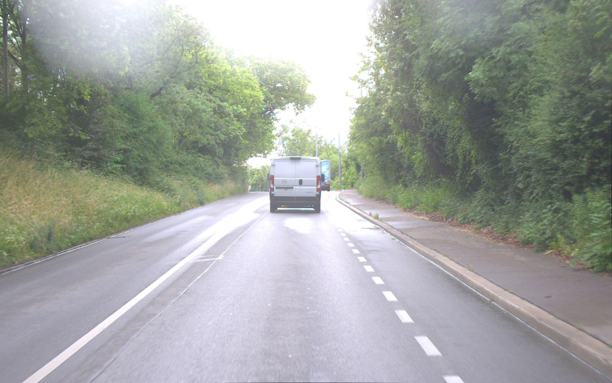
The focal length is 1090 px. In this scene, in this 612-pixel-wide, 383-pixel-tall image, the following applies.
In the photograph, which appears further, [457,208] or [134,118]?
[134,118]

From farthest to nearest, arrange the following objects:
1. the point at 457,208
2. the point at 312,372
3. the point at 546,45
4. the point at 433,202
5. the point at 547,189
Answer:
the point at 433,202, the point at 457,208, the point at 546,45, the point at 547,189, the point at 312,372

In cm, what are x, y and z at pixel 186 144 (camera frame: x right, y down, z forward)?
(-722, -265, 6701)

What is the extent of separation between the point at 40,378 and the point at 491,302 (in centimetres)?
670

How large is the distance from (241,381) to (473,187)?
25.1 metres

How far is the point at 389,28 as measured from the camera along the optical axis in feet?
111

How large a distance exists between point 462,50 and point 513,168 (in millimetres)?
3165

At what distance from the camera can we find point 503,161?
1008 inches

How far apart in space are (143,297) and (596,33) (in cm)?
867

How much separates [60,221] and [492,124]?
414 inches

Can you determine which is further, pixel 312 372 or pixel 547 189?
pixel 547 189

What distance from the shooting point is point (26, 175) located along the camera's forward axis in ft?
96.8

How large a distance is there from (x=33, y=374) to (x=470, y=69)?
15.7 metres

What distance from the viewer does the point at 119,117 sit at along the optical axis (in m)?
46.2

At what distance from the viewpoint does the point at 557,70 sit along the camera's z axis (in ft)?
66.1

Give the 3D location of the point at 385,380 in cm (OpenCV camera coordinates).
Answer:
(61, 144, 818)

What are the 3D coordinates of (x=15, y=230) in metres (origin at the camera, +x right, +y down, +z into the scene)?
(-5.81, 0.86, 21.99)

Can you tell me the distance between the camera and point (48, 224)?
23.6m

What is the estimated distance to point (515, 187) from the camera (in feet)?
85.3

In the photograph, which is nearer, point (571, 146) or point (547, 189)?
point (571, 146)

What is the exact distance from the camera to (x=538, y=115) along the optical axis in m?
20.5

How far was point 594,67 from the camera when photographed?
57.8 ft

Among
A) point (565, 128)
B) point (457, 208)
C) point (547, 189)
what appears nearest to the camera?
point (565, 128)
